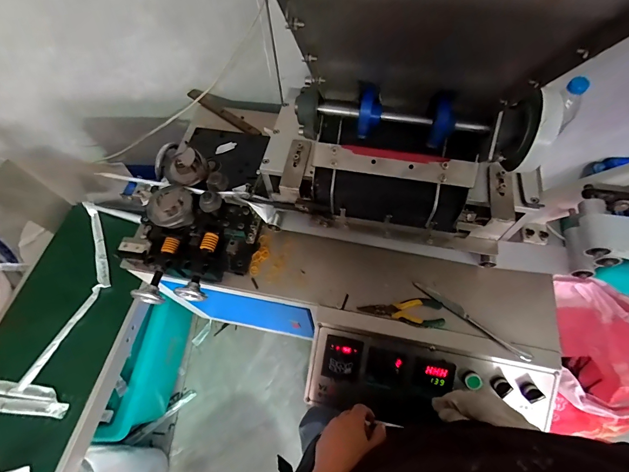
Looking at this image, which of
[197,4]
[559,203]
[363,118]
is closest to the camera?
[363,118]

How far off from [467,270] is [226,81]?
0.790m

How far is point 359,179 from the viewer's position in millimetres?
566

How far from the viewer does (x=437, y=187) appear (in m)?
0.542

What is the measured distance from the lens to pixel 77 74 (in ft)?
3.007

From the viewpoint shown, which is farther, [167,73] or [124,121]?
[124,121]

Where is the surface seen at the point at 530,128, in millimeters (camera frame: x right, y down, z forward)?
(289, -143, 443)

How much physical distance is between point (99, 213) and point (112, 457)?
625 millimetres

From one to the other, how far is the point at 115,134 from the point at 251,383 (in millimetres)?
988

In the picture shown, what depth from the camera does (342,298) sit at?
670 millimetres

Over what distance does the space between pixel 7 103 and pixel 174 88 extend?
59.1 centimetres

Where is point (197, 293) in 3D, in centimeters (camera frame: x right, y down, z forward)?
(-22.3, 11.0, 62.9)

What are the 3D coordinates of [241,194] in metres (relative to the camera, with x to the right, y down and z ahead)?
(-0.148, -0.085, 0.667)

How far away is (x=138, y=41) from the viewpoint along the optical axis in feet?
2.706

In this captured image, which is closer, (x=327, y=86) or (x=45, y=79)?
(x=327, y=86)

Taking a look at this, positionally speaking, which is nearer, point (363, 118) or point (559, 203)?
point (363, 118)

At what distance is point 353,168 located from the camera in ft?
1.802

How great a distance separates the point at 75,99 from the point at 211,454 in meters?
1.201

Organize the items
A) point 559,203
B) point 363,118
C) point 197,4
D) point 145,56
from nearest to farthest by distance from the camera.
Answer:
point 363,118
point 559,203
point 197,4
point 145,56

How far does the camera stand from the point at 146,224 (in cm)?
70.6

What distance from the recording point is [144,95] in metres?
0.976

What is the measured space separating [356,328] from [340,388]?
0.125 meters

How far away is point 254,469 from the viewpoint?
1.030 metres
